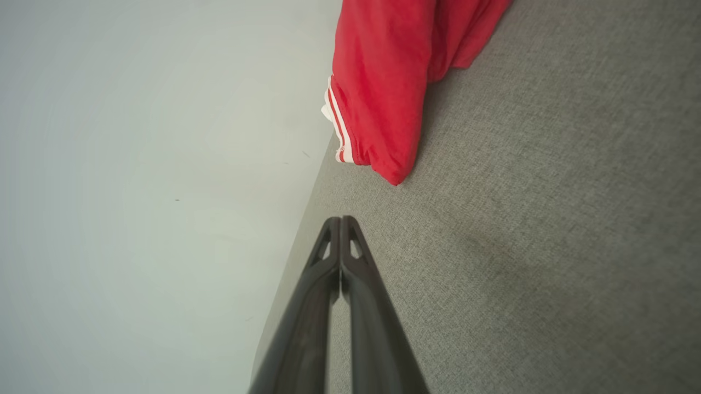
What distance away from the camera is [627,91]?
0.100 m

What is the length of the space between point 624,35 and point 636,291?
0.101 meters

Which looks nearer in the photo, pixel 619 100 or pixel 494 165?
pixel 619 100

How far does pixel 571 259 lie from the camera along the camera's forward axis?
10.4cm

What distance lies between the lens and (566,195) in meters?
0.112

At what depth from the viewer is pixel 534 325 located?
0.353 ft

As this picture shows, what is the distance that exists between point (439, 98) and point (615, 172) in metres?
0.133

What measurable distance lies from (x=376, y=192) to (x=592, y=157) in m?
0.164

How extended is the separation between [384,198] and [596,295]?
159mm

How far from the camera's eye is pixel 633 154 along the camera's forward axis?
0.310 feet

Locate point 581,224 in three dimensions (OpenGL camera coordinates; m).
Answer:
(0.092, -0.012, -0.104)

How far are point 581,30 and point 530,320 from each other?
0.134 meters

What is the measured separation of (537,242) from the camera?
4.60 inches

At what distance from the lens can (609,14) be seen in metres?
0.110

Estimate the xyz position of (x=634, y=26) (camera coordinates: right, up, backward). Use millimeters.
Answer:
(115, 68, -101)

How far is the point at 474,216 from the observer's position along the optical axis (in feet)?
0.490

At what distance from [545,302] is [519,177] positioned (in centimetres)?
5.8

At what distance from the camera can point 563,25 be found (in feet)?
0.420

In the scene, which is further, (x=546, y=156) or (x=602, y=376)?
(x=546, y=156)

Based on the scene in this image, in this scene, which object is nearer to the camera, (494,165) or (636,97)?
(636,97)

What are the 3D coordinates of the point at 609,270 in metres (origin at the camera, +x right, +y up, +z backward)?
(0.093, -0.027, -0.093)
